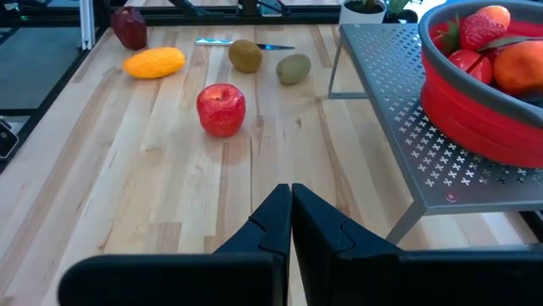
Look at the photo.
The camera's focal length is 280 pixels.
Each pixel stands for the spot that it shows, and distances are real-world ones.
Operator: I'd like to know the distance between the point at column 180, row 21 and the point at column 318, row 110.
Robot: 45.1 cm
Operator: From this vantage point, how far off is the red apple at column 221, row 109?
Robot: 39.9 cm
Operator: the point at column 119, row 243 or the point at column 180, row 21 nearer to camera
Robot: The point at column 119, row 243
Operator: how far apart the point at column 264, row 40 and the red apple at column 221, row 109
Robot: 33.2 cm
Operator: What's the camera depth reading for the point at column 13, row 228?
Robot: 34.2 cm
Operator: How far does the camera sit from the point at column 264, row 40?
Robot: 65.7 cm
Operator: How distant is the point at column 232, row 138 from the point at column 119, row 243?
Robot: 21.4 cm
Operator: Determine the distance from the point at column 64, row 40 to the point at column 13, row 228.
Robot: 50.2 cm
